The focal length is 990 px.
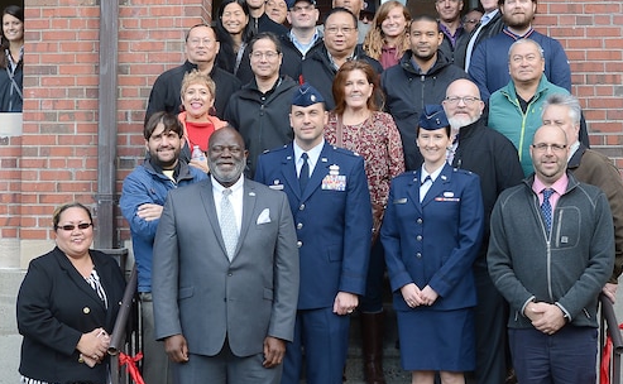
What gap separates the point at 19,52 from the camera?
7.34 meters

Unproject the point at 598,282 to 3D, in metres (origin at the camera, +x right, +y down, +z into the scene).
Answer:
(1.39, 0.44, 4.74)

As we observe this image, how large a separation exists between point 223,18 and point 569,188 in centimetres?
281

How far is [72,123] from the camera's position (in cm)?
666

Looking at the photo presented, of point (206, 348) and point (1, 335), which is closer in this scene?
point (206, 348)

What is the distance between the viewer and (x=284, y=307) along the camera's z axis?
5074 millimetres

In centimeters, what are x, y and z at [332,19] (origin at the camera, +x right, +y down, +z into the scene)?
(14, -106, 615)

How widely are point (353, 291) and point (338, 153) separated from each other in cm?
75

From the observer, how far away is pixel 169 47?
6.64 m

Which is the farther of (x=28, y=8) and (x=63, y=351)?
(x=28, y=8)

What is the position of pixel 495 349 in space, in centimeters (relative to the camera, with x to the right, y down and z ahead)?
(104, 89, 553)

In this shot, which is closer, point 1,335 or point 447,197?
point 447,197

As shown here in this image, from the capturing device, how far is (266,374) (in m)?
5.06

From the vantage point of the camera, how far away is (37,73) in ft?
22.2

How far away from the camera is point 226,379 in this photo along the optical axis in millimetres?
5142

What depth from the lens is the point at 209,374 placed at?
5054 mm

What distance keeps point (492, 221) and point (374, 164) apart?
3.07 ft

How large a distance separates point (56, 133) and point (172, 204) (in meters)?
1.89

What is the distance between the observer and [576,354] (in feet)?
15.8

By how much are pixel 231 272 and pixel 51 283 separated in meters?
1.00

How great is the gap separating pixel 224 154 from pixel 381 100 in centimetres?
119
